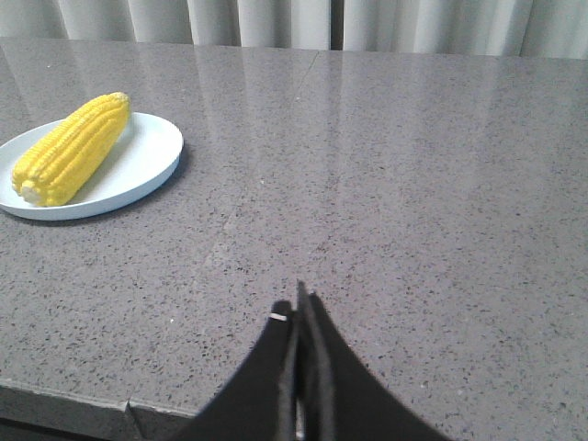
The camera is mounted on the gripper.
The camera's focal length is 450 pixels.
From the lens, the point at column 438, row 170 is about 0.435 m away.
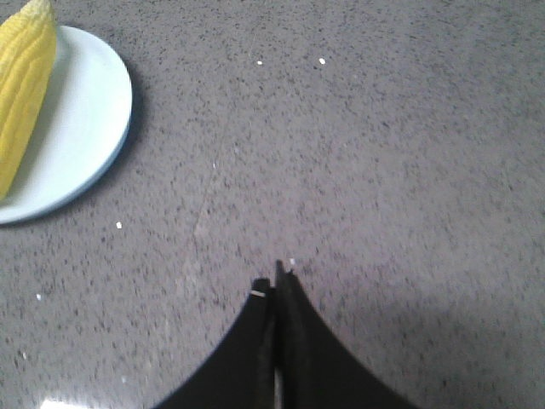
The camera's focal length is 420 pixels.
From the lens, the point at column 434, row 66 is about 0.353 m away.
